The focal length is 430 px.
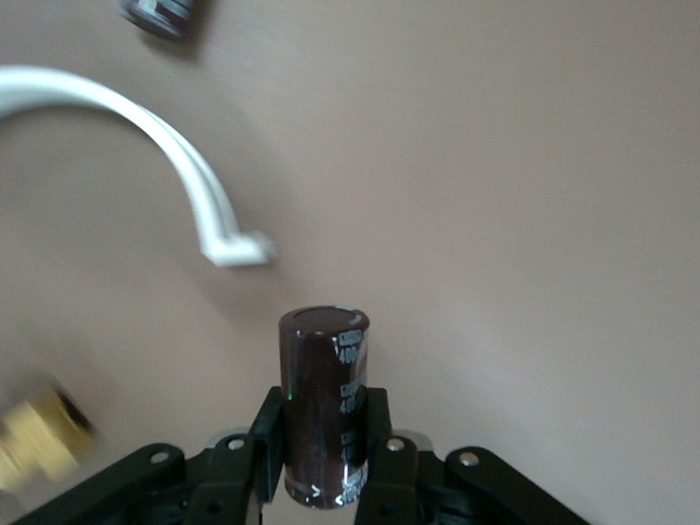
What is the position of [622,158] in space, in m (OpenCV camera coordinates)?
(0.149, -0.060, 0.232)

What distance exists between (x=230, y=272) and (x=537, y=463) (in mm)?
216

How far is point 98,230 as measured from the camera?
21.5cm

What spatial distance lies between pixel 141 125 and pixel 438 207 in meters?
0.150

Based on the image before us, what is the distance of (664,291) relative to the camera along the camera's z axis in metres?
0.247

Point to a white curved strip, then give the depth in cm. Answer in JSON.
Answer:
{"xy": [165, 131], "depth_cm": 19.1}

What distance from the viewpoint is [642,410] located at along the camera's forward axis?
25.8 cm

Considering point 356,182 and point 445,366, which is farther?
point 445,366

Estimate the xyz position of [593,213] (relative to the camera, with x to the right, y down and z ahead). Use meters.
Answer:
(0.134, -0.030, 0.236)

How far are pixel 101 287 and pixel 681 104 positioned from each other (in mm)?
327

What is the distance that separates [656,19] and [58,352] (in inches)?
14.26

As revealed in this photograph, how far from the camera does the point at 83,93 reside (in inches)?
7.57

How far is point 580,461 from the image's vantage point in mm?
260

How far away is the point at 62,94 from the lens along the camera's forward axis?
0.194 meters

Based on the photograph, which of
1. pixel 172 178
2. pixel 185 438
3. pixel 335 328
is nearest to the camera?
pixel 335 328

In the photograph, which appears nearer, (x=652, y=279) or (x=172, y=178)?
(x=172, y=178)

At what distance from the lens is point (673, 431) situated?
0.262 m

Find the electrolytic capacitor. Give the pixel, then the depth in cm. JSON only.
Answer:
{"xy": [324, 384], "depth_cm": 12.6}

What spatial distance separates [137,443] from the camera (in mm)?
235
